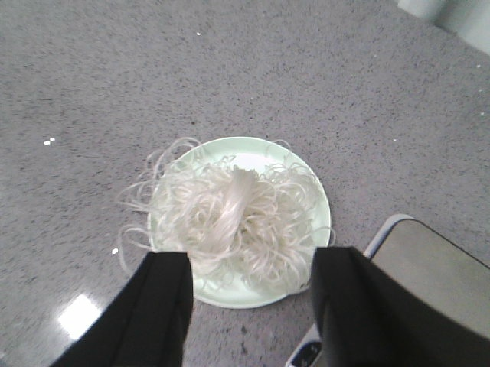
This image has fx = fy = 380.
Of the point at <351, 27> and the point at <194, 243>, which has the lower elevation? It's the point at <351, 27>.
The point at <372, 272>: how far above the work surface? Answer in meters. It's 0.28 metres up.
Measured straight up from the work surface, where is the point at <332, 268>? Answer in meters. Its height is 0.28 metres.
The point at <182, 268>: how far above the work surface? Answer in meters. Its height is 0.28 metres.
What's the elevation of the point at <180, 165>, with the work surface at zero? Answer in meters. Its height is 0.02 metres.
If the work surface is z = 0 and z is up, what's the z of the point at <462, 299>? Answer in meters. Its height is 0.04 metres.
